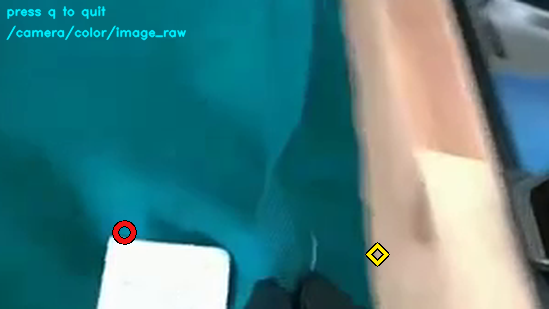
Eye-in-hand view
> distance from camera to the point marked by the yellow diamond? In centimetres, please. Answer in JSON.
{"answer_cm": 26.3}
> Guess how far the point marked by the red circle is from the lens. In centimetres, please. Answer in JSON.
{"answer_cm": 21.3}
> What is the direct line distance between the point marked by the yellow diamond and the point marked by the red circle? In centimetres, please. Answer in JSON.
{"answer_cm": 11.3}
